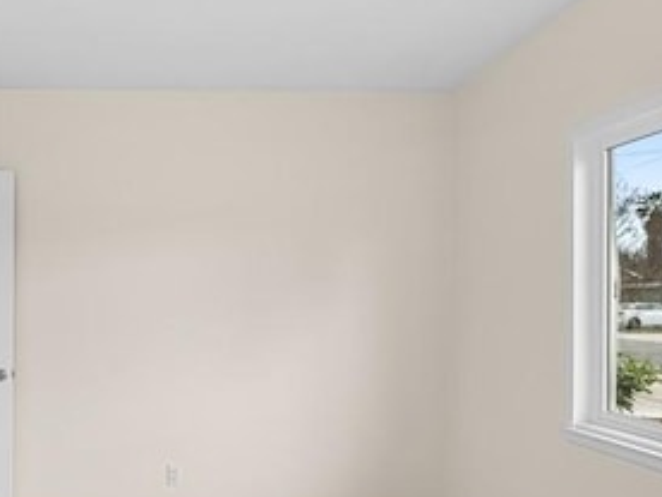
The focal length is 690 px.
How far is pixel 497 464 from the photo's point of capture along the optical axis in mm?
3689

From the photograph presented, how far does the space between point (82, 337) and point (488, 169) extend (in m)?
2.38

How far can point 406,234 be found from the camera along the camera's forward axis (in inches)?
167

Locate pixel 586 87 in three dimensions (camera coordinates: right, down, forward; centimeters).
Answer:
(96, -62, 310)

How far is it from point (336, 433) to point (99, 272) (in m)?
1.66

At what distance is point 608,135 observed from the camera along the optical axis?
3.05m

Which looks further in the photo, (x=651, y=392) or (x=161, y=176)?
(x=161, y=176)

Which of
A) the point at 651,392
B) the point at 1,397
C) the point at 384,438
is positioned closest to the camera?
the point at 651,392

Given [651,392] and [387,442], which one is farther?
[387,442]

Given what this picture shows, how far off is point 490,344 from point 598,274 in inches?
31.6

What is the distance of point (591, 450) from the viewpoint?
2.95 metres

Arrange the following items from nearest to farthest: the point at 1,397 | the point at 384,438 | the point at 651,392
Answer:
the point at 651,392
the point at 1,397
the point at 384,438

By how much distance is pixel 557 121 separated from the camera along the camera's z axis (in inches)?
130

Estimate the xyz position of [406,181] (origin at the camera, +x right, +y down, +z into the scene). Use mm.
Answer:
(395, -376, 4264)

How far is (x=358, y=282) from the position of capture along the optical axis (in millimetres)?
4147

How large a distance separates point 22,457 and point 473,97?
3215mm

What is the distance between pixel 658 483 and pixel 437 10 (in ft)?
6.50

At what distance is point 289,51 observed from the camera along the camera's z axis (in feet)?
11.4

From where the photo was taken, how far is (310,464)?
13.1 feet

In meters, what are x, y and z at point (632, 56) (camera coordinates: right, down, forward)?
(1.03, -0.67, 2.84)

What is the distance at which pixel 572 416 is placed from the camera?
10.3 feet

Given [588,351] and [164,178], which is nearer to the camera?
[588,351]

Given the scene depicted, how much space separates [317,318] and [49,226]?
64.6 inches
